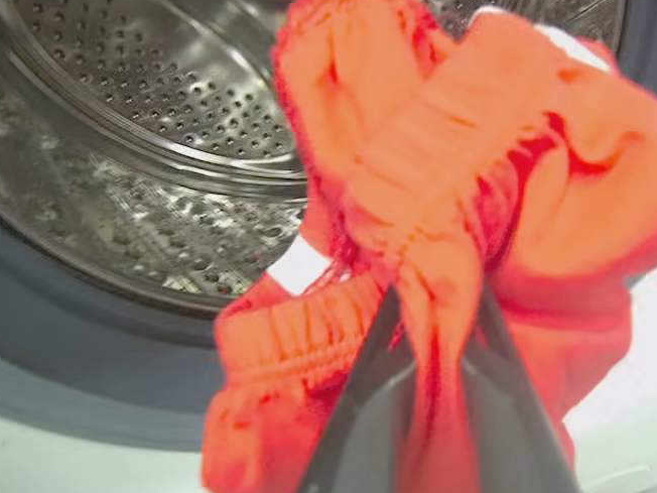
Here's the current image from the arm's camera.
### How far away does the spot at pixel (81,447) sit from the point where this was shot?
Roughly 27.5 centimeters.

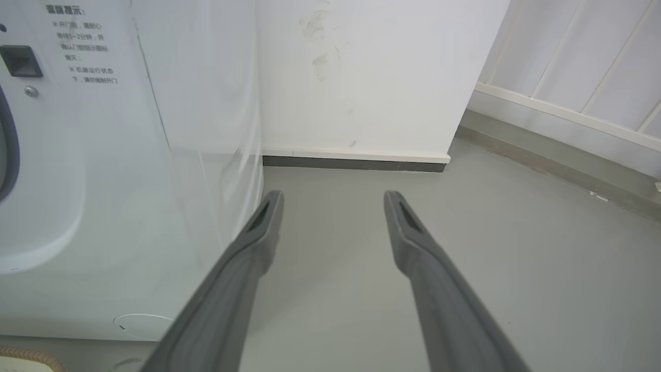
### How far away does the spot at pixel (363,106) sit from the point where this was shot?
Roughly 83.8 centimeters.

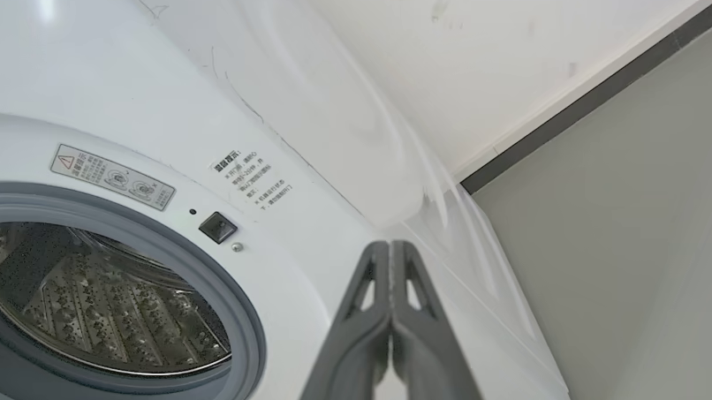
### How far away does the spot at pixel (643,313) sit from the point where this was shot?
Roughly 54.8 centimeters.

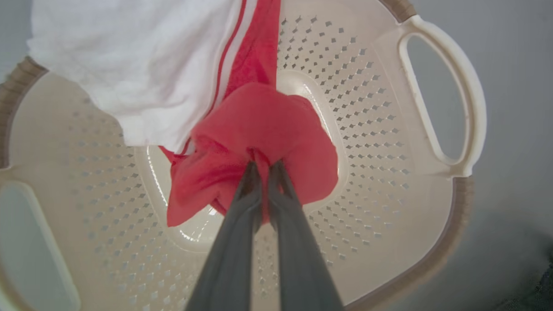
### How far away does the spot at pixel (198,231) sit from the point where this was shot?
Roughly 28.0 centimeters.

